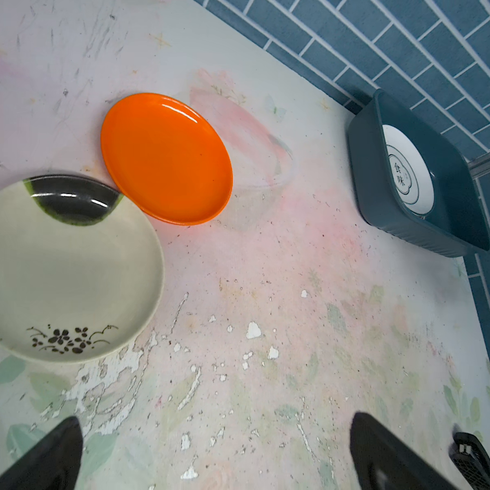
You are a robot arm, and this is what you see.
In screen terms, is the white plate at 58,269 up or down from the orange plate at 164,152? down
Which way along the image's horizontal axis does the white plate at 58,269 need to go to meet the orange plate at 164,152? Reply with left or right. right
